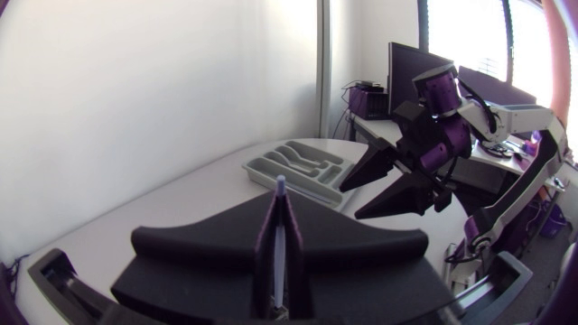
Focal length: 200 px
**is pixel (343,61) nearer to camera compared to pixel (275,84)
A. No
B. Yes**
A

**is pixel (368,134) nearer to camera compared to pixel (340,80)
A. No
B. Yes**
B

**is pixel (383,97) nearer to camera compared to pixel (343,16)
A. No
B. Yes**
B

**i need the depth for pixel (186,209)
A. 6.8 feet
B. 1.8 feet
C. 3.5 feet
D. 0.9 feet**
B

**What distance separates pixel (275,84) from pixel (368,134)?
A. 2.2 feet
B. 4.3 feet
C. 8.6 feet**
A

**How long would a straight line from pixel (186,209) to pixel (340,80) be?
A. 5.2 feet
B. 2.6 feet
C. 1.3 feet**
A

